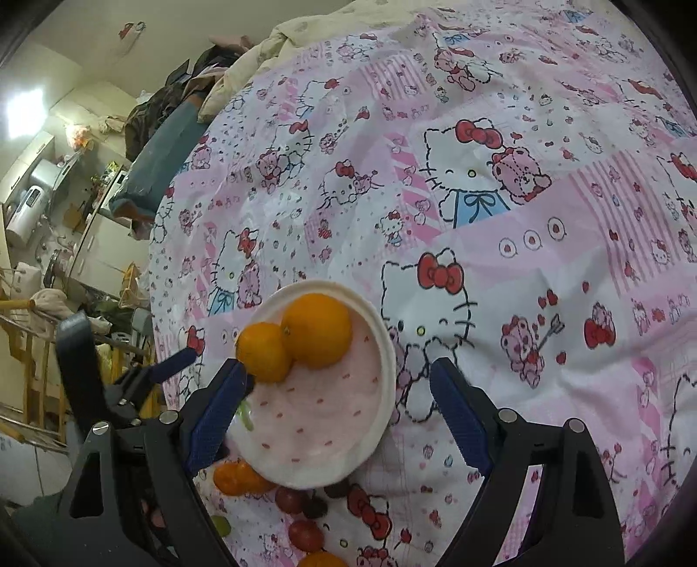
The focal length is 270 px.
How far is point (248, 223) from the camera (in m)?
0.375
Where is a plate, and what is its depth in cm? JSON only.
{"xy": [306, 430], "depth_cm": 22.9}
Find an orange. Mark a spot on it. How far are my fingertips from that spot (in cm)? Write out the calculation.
Where the fingertips would meet: at (340, 364), depth: about 12.9 cm
Orange: at (316, 323), depth: about 21.3 cm
Forward = object depth - fingertip depth = 21.3 - 12.9 = 8.4 cm
Right of the fingertips: about -1.8 cm
Down from the fingertips: about -1.0 cm
Distance = sqrt(forward^2 + right^2 + down^2) = sqrt(8.4^2 + (-1.8)^2 + (-1.0)^2) = 8.6 cm
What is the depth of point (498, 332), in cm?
15.9
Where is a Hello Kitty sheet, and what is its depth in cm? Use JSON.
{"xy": [492, 172], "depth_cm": 19.5}
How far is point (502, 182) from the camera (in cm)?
18.7
